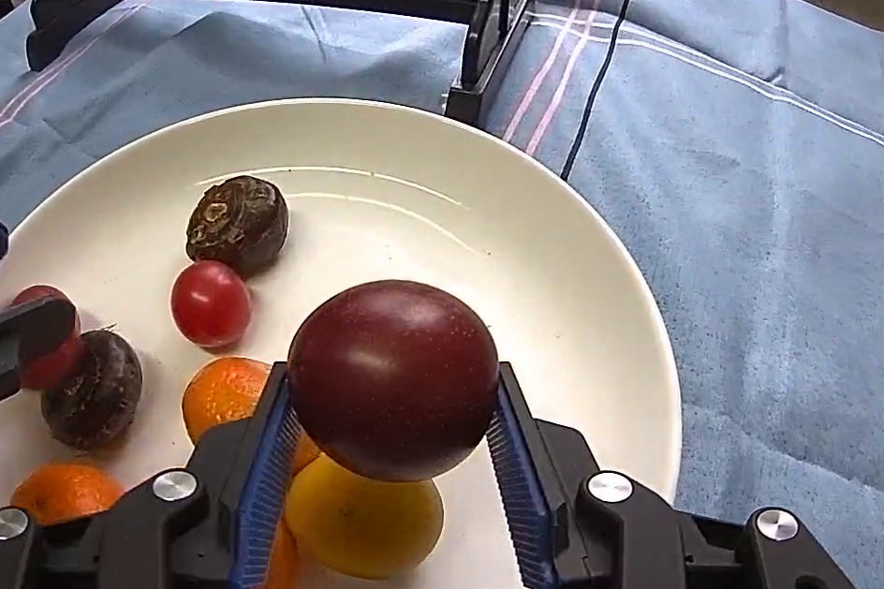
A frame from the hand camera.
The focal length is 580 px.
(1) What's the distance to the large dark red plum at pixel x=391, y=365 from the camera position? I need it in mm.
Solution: The large dark red plum at pixel x=391, y=365 sits about 99mm away.
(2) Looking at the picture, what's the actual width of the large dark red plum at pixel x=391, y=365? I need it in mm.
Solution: Around 39mm, I'd say.
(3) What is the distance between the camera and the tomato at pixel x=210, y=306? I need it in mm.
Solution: That's 188mm.
